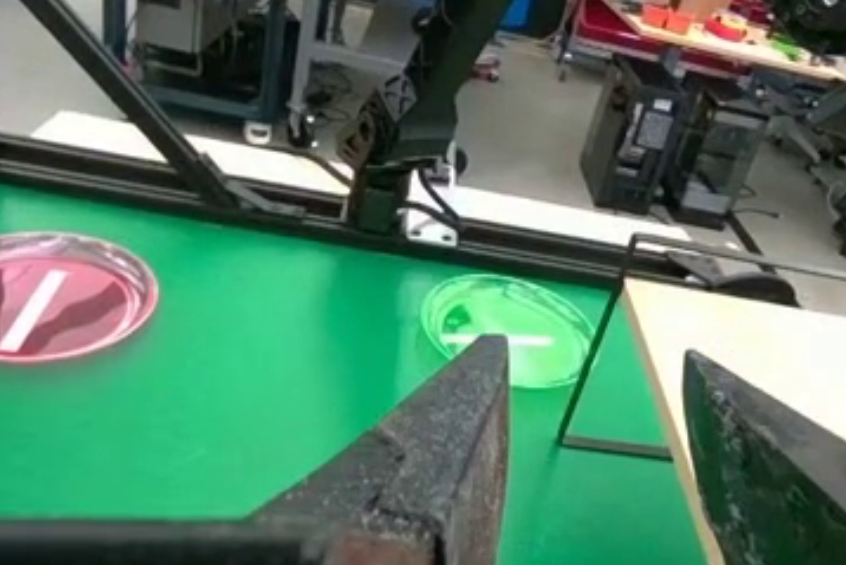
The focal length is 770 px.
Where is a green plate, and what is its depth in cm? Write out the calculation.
Location: (478, 306)
Edge pixels: (429, 294), (581, 360)
Span in the image = √((581 - 429)² + (360 - 294)²) = 166 px
Physical span ≈ 14.2 cm
Distance from the camera = focal length × physical span / span in the image = 770 × 14.2 / 166 = 65.9 cm
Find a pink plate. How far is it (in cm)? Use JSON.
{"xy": [27, 296], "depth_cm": 54.4}
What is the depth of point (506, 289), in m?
0.70
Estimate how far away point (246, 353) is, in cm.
56.0
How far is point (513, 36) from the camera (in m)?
4.64
